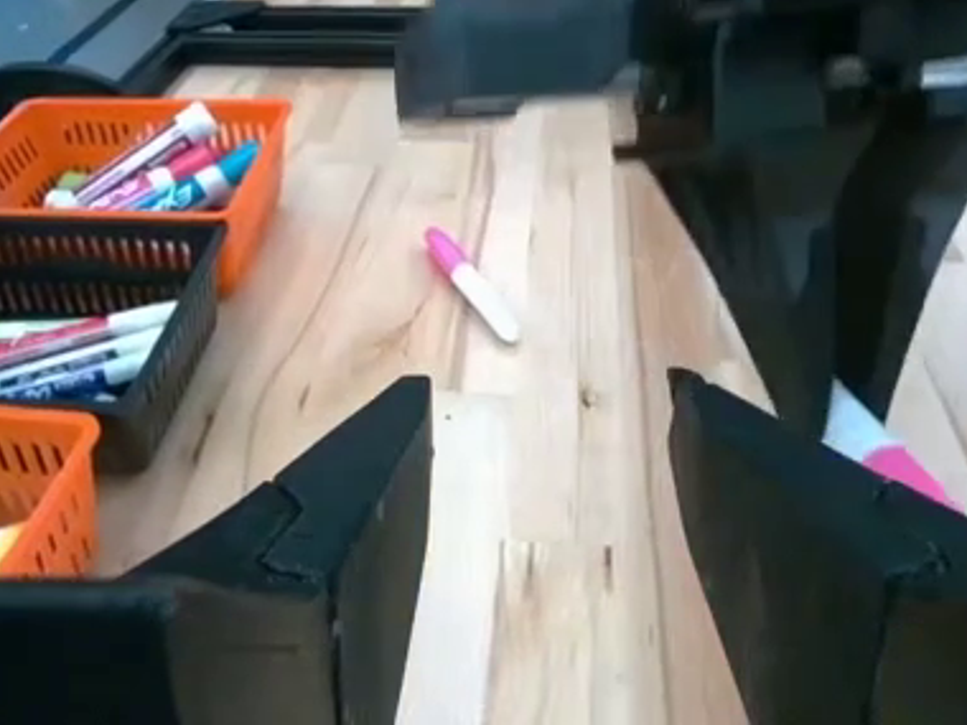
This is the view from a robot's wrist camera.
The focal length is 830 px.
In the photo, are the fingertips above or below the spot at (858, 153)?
below

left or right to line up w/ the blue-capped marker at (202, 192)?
left

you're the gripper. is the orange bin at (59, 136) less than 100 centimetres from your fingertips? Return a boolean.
true

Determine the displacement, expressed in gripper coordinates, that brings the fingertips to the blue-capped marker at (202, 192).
15.3 centimetres to the left; 4.8 centimetres down; 31.0 centimetres forward

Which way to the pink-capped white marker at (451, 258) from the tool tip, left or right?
left

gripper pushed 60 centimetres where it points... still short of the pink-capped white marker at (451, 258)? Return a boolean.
false

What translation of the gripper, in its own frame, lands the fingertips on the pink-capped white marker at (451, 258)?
2.6 centimetres to the left; 7.6 centimetres down; 29.0 centimetres forward

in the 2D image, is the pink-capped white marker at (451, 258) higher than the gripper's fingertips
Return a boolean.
true

